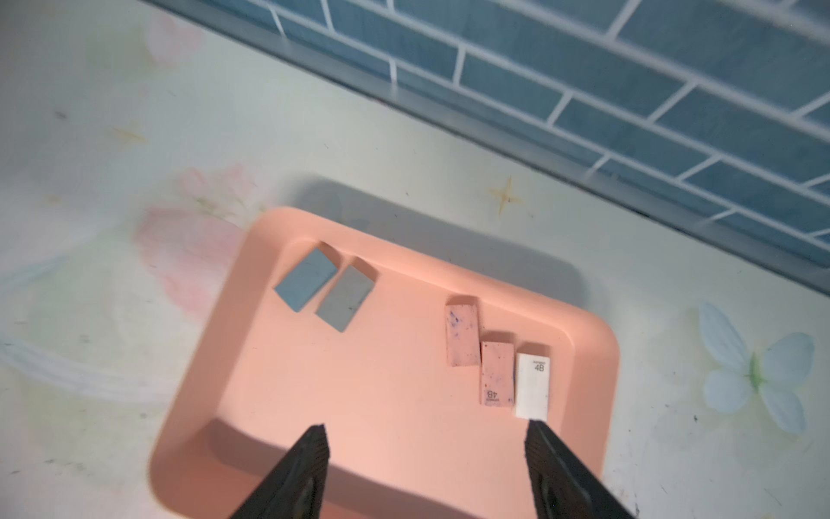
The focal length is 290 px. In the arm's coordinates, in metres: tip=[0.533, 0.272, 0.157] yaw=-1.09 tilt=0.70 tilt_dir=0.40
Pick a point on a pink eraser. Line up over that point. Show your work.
Pink eraser: pixel (462, 314)
Spot straight below the gripper: (407, 378)
Error right in the picture ≈ 0.046 m
Error up in the picture ≈ 0.048 m
Picture right, in the arm's axes = (cos(yaw), sin(yaw)) = (cos(-1.09), sin(-1.09)) = (0.462, -0.887)
Picture up, in the arm's axes = (-sin(yaw), cos(yaw)) = (0.887, 0.462)
Move = error right * picture right + error up * picture up = 0.046 * (0.462, -0.887) + 0.048 * (0.887, 0.462) = (0.064, -0.019) m
New position = tip + move = (0.533, 0.272) + (0.064, -0.019) = (0.597, 0.253) m
Distance to move = sqrt(0.064^2 + (-0.019)^2) = 0.067 m
Lined up to begin with (within 0.02 m)? 0.067 >= 0.02, so no
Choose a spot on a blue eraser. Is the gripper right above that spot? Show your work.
Blue eraser: pixel (307, 278)
Spot straight below the gripper: (407, 378)
Error right in the picture ≈ -0.083 m
Error up in the picture ≈ 0.074 m
Picture right, in the arm's axes = (cos(yaw), sin(yaw)) = (cos(-1.09), sin(-1.09)) = (0.462, -0.887)
Picture up, in the arm's axes = (-sin(yaw), cos(yaw)) = (0.887, 0.462)
Move = error right * picture right + error up * picture up = -0.083 * (0.462, -0.887) + 0.074 * (0.887, 0.462) = (0.027, 0.108) m
New position = tip + move = (0.533, 0.272) + (0.027, 0.108) = (0.560, 0.380) m
Distance to move = sqrt(0.027^2 + 0.108^2) = 0.111 m
Lined up (within 0.02 m)? 0.111 >= 0.02, so no
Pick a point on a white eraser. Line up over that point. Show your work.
White eraser: pixel (531, 364)
Spot straight below the gripper: (407, 378)
Error right in the picture ≈ 0.104 m
Error up in the picture ≈ 0.011 m
Picture right, in the arm's axes = (cos(yaw), sin(yaw)) = (cos(-1.09), sin(-1.09)) = (0.462, -0.887)
Picture up, in the arm's axes = (-sin(yaw), cos(yaw)) = (0.887, 0.462)
Move = error right * picture right + error up * picture up = 0.104 * (0.462, -0.887) + 0.011 * (0.887, 0.462) = (0.058, -0.087) m
New position = tip + move = (0.533, 0.272) + (0.058, -0.087) = (0.591, 0.185) m
Distance to move = sqrt(0.058^2 + (-0.087)^2) = 0.105 m
Lined up to begin with (within 0.02 m)? 0.105 >= 0.02, so no
